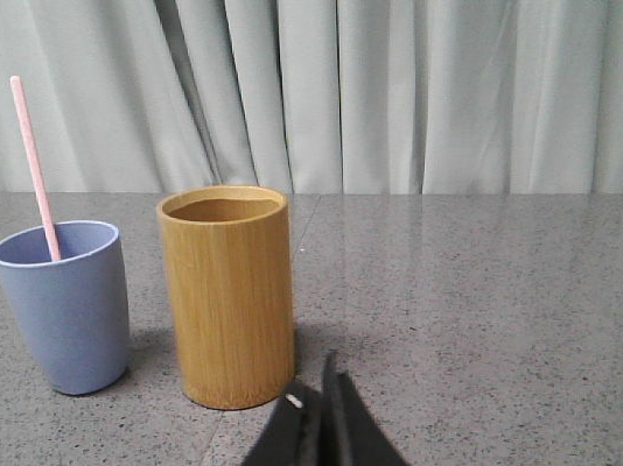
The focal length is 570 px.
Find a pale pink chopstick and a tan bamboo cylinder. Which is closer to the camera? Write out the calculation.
Pale pink chopstick: pixel (20, 99), depth ≈ 39.0 cm
Tan bamboo cylinder: pixel (224, 233), depth ≈ 32.7 cm
Comparison: 32.7 < 39.0
Closer to the camera: tan bamboo cylinder
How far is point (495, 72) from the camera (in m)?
0.718
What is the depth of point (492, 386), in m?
0.389
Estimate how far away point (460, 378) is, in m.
0.399
